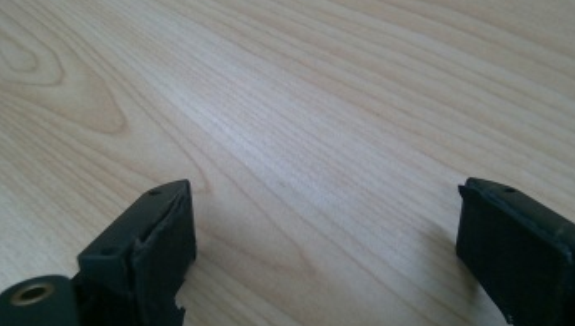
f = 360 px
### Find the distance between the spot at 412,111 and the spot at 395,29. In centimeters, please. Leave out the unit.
4.2

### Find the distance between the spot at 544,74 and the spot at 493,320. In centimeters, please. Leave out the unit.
10.0

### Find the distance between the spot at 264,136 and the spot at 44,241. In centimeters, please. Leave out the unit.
8.0

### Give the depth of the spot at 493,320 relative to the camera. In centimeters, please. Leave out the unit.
10.2

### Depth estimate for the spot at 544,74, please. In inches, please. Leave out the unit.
5.6

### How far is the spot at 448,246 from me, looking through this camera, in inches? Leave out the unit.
4.5

